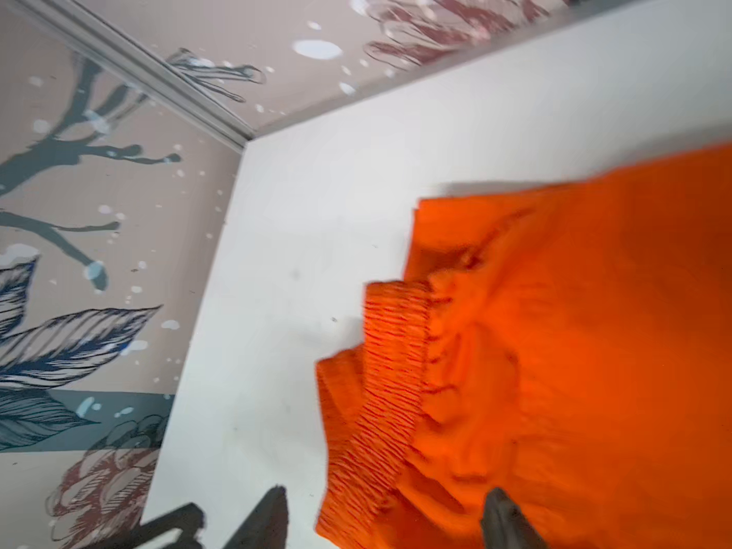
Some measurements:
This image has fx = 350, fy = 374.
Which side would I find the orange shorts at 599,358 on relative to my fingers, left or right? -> Right.
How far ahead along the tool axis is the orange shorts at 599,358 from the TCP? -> 104 mm.
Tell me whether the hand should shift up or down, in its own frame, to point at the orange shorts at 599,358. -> Down.
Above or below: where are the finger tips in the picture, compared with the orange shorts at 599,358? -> Below.
